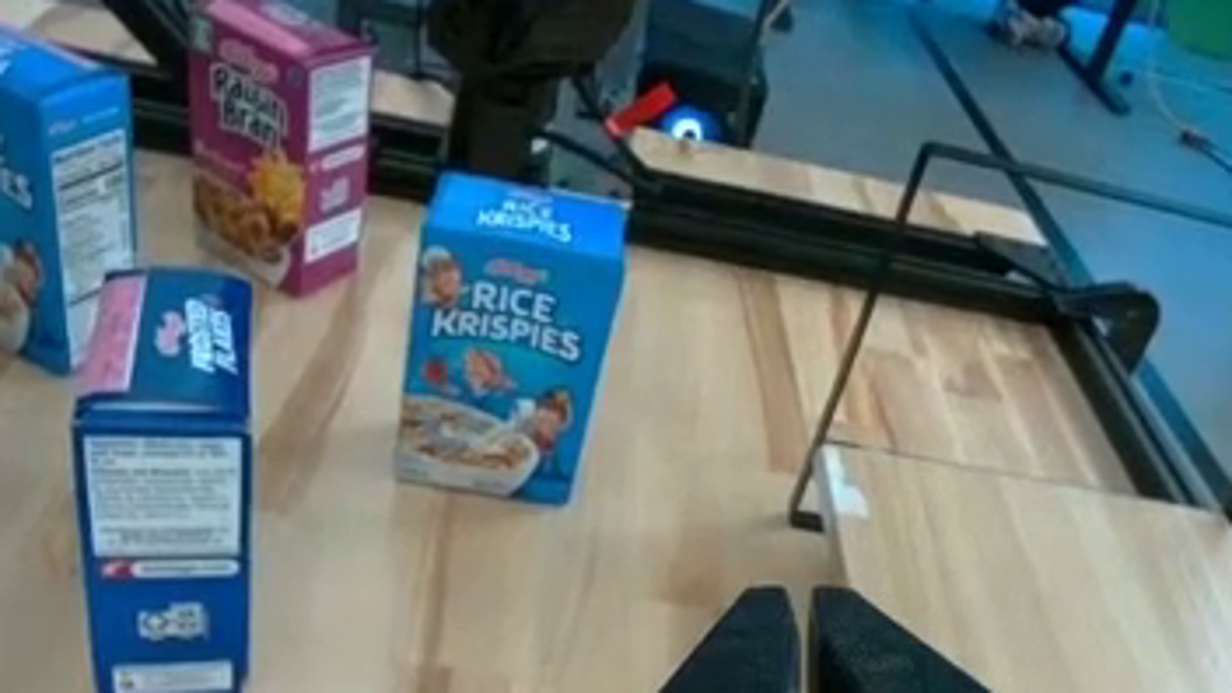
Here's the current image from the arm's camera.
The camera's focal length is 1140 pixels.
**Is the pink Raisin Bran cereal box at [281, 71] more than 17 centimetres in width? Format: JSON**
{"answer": false}

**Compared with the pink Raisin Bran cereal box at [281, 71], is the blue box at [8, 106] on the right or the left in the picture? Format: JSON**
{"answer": "left"}

